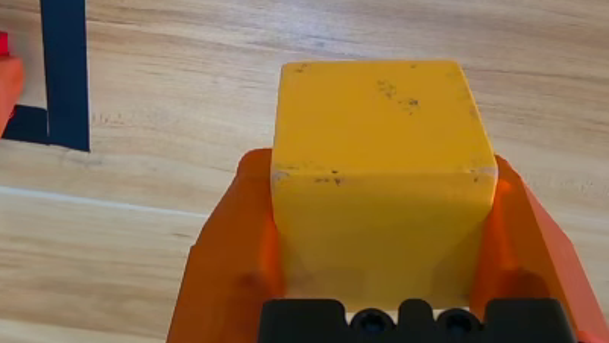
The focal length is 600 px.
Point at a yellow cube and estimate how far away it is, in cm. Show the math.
Location: (383, 169)
Edges: (272, 185), (494, 185)
Apparent size = 494 − 272 = 222 px
Physical size ≈ 4.4 cm
Depth = focal length × physical size ÷ apparent size = 600 × 4.4 ÷ 222 = 11.9 cm
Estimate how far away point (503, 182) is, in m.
0.131
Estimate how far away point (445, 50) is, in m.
0.269
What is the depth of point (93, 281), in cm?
33.0
